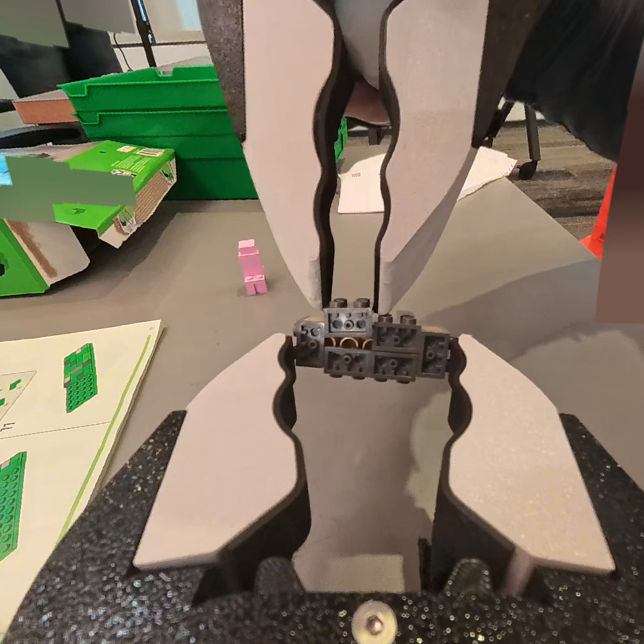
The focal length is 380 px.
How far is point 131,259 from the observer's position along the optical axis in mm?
417

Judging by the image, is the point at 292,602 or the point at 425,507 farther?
the point at 425,507

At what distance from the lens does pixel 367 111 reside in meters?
0.172

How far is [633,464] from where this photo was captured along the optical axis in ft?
0.535

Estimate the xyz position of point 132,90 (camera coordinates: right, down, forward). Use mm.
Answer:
(-201, -248, 478)

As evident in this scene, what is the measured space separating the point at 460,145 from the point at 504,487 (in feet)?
0.301

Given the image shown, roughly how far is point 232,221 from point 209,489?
43.9cm

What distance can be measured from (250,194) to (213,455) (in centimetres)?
49.2

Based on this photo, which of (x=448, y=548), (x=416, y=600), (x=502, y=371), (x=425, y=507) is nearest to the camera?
(x=416, y=600)

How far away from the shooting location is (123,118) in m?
0.499

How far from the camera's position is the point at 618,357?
222 millimetres

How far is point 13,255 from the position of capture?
0.350 metres

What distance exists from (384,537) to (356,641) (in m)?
0.126

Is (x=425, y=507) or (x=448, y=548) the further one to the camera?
(x=425, y=507)

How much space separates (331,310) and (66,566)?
0.294 ft

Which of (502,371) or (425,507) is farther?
(425,507)

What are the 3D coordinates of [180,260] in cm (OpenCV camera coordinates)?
(-13.5, -5.7, 40.6)

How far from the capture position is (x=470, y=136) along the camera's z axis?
10.7 centimetres

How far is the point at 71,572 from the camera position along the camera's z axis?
60mm

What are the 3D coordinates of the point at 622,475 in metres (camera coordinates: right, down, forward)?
(0.060, 0.031, 0.065)

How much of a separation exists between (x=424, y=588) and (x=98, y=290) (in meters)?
0.358

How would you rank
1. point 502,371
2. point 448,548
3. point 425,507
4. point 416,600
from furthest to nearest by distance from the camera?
point 425,507, point 502,371, point 448,548, point 416,600

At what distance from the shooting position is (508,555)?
56mm
